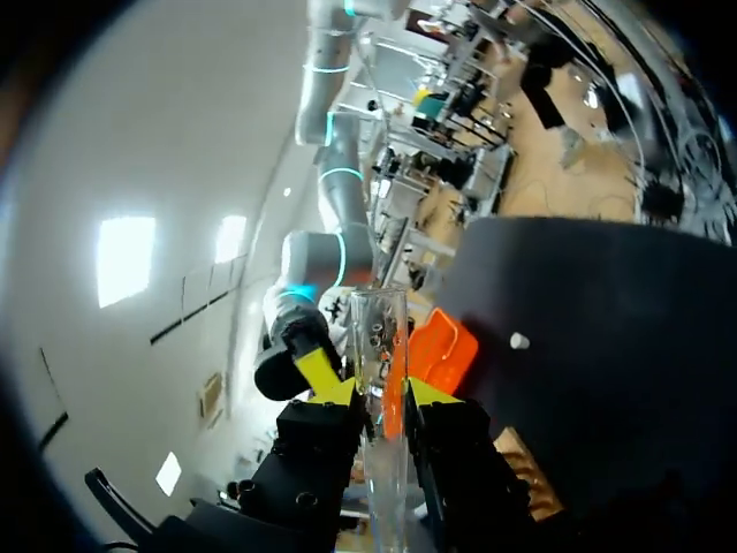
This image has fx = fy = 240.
Checking: how far is pixel (264, 202) from my camera right now in m?
Answer: Pixel (264, 202) sits about 3.3 m away.
Range to pixel (220, 256) in m?
Answer: 2.5 m from the camera.
What's the camera-distance offset of pixel (442, 211) beyond pixel (552, 120) in m?
Answer: by 2.4 m
In three-dimensional space, how far apart are pixel (237, 254) and pixel (370, 336) in m?
Answer: ~3.7 m
how far between pixel (220, 256) and pixel (552, 120)
Answer in m.
Answer: Somewhere around 3.5 m.
Estimate the camera's range to pixel (192, 247). Answer in m.
Answer: Roughly 1.9 m from the viewpoint.
